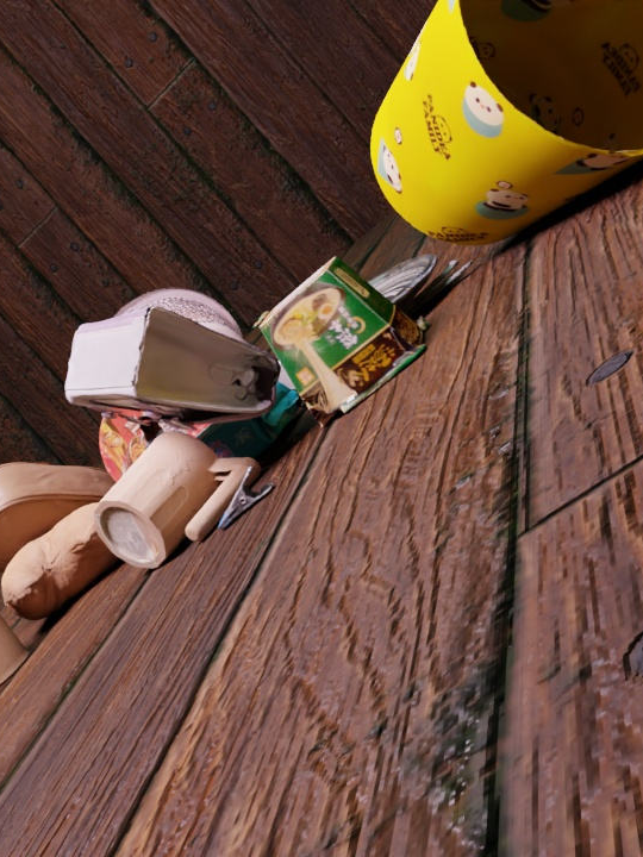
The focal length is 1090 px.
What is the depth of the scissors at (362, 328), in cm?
109.9
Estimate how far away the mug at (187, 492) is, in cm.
97.9
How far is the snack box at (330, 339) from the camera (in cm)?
94.9
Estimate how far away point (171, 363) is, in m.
0.979
